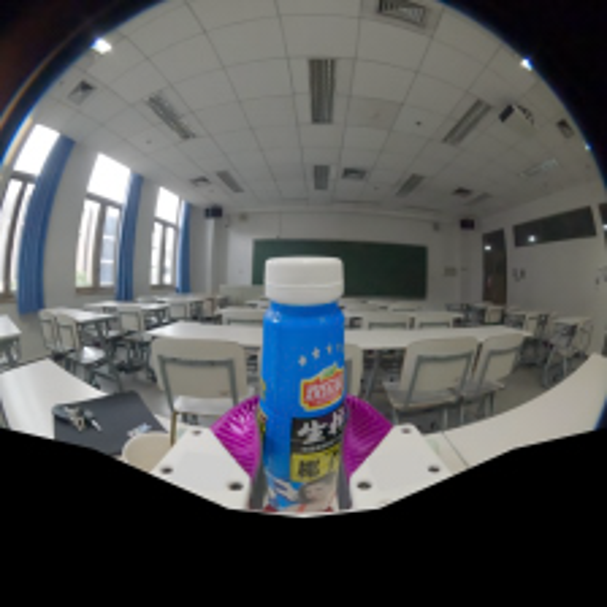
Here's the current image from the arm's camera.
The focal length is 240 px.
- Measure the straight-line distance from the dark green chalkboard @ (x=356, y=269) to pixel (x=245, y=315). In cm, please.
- About 463.5 centimeters.
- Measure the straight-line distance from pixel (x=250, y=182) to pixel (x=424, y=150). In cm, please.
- About 335.2 centimeters.
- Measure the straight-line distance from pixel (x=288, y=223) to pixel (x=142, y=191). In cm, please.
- About 397.0 centimeters.
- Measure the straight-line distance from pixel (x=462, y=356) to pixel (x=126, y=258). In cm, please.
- About 486.9 centimeters.
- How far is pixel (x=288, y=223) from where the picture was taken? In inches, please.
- About 248.3 inches.
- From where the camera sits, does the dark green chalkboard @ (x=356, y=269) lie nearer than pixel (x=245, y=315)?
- No.
